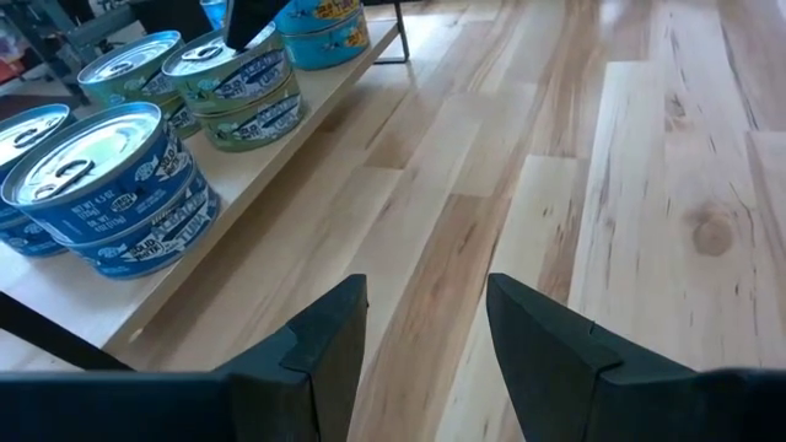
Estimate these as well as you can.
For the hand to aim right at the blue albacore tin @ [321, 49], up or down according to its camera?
up
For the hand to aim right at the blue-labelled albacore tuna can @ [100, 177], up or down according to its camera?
up
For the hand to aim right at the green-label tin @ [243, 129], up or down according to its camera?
up
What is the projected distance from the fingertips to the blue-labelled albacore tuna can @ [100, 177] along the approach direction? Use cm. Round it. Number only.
9
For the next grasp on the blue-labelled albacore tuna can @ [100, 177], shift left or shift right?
left
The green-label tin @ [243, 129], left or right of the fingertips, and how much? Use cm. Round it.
left by 12
